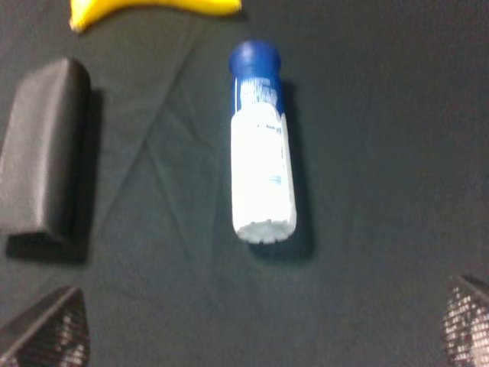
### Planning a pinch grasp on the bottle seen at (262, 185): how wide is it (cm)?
approx. 4.8 cm

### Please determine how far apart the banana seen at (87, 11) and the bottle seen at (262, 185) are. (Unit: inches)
approx. 12.0 in

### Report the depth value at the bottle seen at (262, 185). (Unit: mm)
approx. 359 mm

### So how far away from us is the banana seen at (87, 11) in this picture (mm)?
approx. 511 mm

